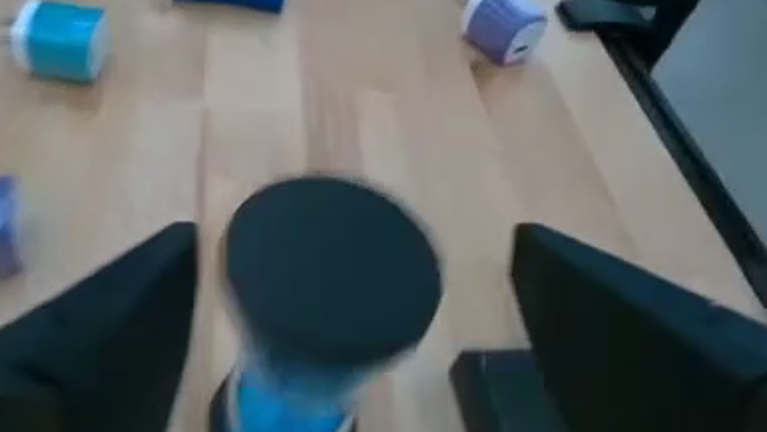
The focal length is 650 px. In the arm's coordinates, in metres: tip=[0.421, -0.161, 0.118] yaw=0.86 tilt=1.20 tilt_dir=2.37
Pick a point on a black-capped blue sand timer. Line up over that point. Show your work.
Black-capped blue sand timer: at (325, 303)
Spot straight below the gripper: (333, 304)
Gap right in the picture ≈ -0.001 m
Gap up in the picture ≈ 0.000 m
Picture right, in the arm's axes = (cos(yaw), sin(yaw)) = (cos(0.86), sin(0.86)) = (0.652, 0.758)
Picture up, in the arm's axes = (-sin(yaw), cos(yaw)) = (-0.758, 0.652)
Move = gap right × picture right + gap up × picture up = -0.001 × (0.652, 0.758) + 0.000 × (-0.758, 0.652) = (-0.001, -0.001) m
Target = tip + move = (0.421, -0.161) + (-0.001, -0.001) = (0.420, -0.162) m
Distance to move = √((-0.001)² + (-0.001)²) = 0.001 m
Already lined up (within 0.02 m)? 0.001 < 0.02, so yes
